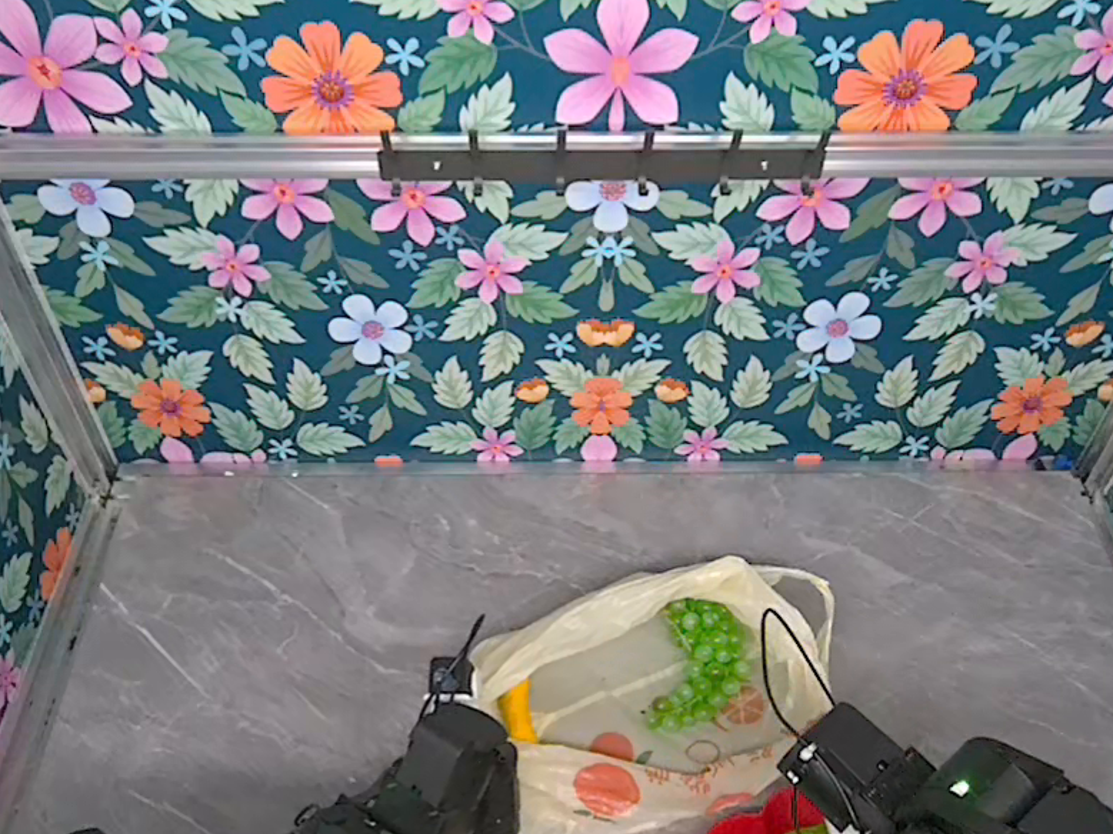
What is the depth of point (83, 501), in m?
1.255
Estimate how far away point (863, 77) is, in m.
0.913
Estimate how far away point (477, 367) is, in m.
1.164
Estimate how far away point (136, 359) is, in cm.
114.8
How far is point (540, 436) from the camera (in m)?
1.230
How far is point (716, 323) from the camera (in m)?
1.123
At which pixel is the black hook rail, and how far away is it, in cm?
(557, 167), 93.7 cm
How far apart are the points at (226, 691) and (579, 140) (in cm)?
62.7
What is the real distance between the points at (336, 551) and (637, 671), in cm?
36.2
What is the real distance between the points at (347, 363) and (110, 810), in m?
0.519
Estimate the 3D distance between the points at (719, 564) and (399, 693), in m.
0.340
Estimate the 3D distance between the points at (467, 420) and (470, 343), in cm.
11.3
